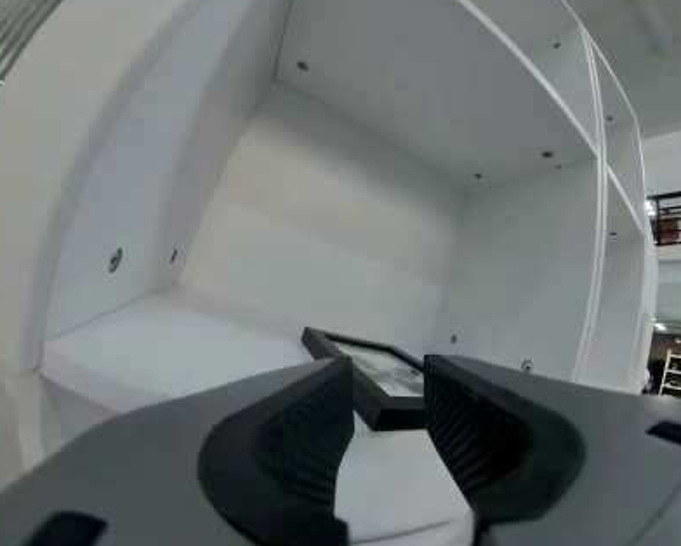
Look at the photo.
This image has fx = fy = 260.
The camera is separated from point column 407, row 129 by 31.4 cm.
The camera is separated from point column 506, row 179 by 33.4 cm.
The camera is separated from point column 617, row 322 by 32.9 cm.
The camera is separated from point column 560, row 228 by 25.0 cm.
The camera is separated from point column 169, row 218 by 19.3 cm.
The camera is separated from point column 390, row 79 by 23.4 cm.
